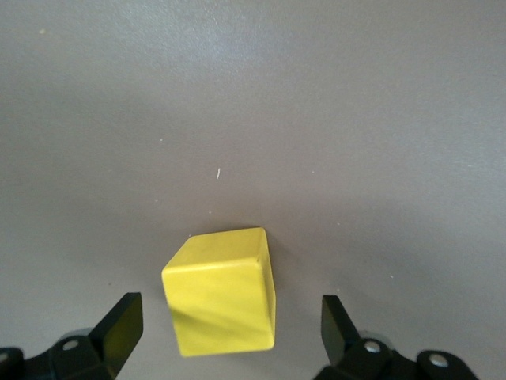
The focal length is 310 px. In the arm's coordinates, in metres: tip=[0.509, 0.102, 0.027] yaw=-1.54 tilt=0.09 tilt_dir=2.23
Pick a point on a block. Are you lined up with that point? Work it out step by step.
Block: pixel (223, 292)
Spot straight below the gripper: (234, 302)
Error right in the image ≈ -0.004 m
Error up in the image ≈ 0.015 m
Image right, in the arm's axes = (cos(yaw), sin(yaw)) = (cos(-1.54), sin(-1.54)) = (0.031, -1.000)
Image up, in the arm's axes = (-sin(yaw), cos(yaw)) = (1.000, 0.031)
Move = error right × image right + error up × image up = -0.004 × (0.031, -1.000) + 0.015 × (1.000, 0.031) = (0.015, 0.004) m
Target = tip + move = (0.509, 0.102) + (0.015, 0.004) = (0.524, 0.106) m
Distance to move = √(0.015² + 0.004²) = 0.016 m
Lined up (within 0.02 m)? 0.016 < 0.02, so yes
